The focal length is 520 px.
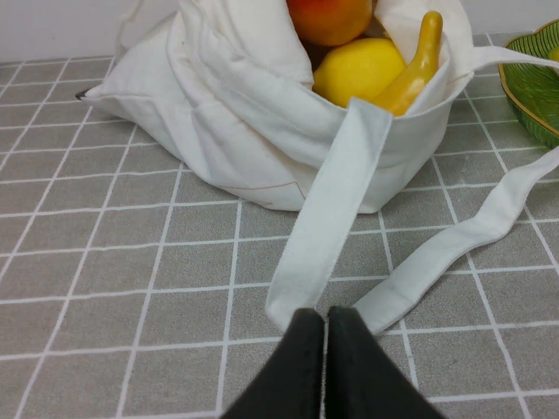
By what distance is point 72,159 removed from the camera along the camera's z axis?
0.417 m

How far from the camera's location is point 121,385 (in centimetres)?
26.6

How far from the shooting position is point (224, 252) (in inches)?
12.99

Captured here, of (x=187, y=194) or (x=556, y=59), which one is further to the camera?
(x=556, y=59)

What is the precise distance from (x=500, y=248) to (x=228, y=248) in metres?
0.168

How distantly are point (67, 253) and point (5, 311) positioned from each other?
0.049 m

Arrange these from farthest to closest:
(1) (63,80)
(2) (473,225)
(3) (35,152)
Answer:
1. (1) (63,80)
2. (3) (35,152)
3. (2) (473,225)

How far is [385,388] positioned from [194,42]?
275 millimetres

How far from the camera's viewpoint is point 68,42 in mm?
540

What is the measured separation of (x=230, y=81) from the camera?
316 millimetres

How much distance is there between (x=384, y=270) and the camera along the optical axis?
0.310m

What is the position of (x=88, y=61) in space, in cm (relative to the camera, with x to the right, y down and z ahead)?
(-19.0, -14.7, 54.4)

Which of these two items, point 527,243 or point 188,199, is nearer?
point 527,243

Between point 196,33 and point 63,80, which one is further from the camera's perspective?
point 63,80

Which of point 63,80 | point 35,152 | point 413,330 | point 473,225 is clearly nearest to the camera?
point 413,330

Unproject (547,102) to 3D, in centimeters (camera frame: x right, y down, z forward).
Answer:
(22.4, -8.9, 42.8)

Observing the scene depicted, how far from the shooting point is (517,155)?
38.4cm

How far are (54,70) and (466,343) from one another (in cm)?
46.1

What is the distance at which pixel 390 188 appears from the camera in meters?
0.324

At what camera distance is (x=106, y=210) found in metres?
0.369

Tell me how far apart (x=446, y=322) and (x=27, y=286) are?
0.242 m

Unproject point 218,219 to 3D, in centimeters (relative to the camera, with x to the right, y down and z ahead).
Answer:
(-4.0, 0.7, 35.4)

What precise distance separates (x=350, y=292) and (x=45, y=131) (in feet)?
0.981
